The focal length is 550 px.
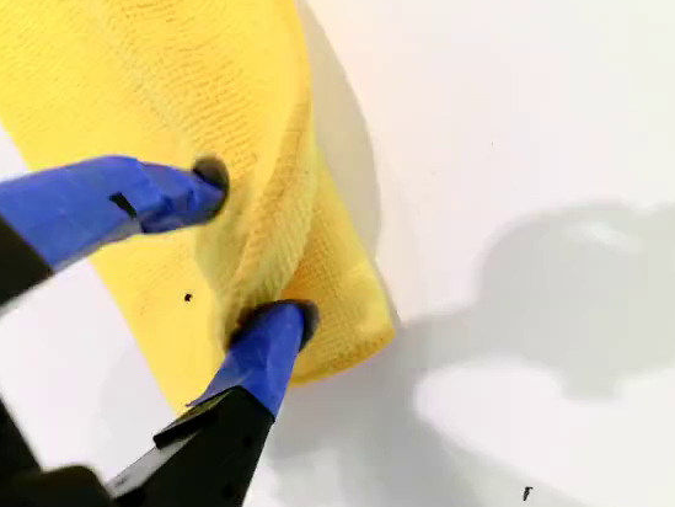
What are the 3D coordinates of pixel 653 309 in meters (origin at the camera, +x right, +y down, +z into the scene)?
(0.095, 0.017, 0.168)

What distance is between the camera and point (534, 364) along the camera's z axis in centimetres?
18.2

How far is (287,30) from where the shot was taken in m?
0.146

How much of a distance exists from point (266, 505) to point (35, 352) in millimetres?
118

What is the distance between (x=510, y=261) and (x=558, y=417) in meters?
0.056

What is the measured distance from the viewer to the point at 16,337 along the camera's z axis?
24.1 centimetres

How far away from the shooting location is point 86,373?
0.237 meters

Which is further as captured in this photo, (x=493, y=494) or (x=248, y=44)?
(x=493, y=494)

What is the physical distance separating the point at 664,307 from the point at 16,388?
0.258m

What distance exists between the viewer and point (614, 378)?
0.177 meters

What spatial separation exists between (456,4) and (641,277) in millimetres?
96

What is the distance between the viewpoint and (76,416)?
24.5cm

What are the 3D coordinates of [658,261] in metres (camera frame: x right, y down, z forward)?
(0.094, 0.002, 0.163)

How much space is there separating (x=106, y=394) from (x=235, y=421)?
165mm

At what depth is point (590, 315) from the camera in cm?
17.3

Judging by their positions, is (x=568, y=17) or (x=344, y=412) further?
(x=344, y=412)

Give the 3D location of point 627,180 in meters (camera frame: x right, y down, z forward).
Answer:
(0.083, -0.021, 0.159)

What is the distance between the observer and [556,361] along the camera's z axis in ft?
0.591

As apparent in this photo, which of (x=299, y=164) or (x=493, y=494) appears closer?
(x=299, y=164)

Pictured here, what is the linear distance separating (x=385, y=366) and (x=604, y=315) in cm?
7.3

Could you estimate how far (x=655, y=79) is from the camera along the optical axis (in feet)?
0.493
